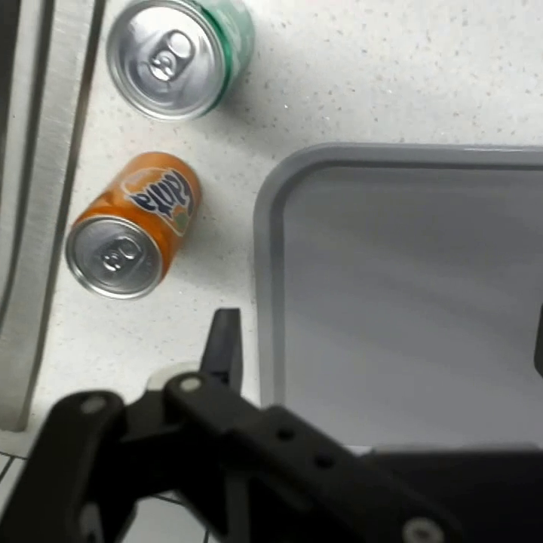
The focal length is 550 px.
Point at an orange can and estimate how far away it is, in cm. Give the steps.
Location: (125, 238)
Opposite edges: (102, 194), (172, 259)
Apparent span = √((172 − 102)² + (259 − 194)²) = 96 px
Physical span ≈ 5.3 cm
Depth = focal length × physical span ÷ apparent span = 550 × 5.3 ÷ 96 = 30.4 cm
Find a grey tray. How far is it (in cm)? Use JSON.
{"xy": [420, 240], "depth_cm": 39.4}
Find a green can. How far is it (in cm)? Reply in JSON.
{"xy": [182, 40], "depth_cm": 24.3}
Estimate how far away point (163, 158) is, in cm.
36.6
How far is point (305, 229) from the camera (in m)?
0.40
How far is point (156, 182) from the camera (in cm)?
33.2
